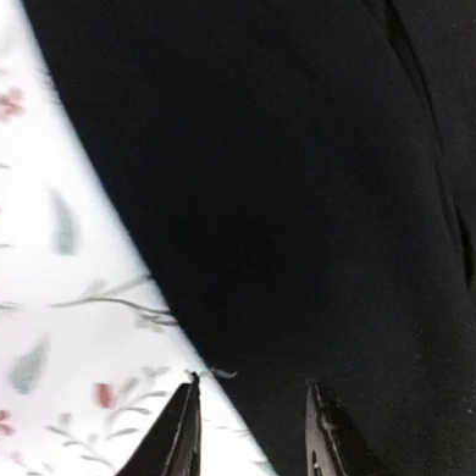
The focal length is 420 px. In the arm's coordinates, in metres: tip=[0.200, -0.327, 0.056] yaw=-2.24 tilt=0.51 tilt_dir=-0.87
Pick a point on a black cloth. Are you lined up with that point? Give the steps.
Black cloth: pixel (338, 110)
Spot straight below the gripper: (239, 342)
Gap right in the image ≈ 0.036 m
Gap up in the image ≈ 0.083 m
Image right, in the arm's axes = (cos(yaw), sin(yaw)) = (cos(-2.24), sin(-2.24)) = (-0.620, -0.784)
Image up, in the arm's axes = (-sin(yaw), cos(yaw)) = (0.784, -0.620)
Move = gap right × image right + gap up × image up = 0.036 × (-0.620, -0.784) + 0.083 × (0.784, -0.620) = (0.043, -0.080) m
Target = tip + move = (0.200, -0.327) + (0.043, -0.080) = (0.243, -0.407) m
Length of the move = √(0.043² + (-0.080)²) = 0.091 m
Lined up (within 0.02 m)? 0.091 ≥ 0.02, so no
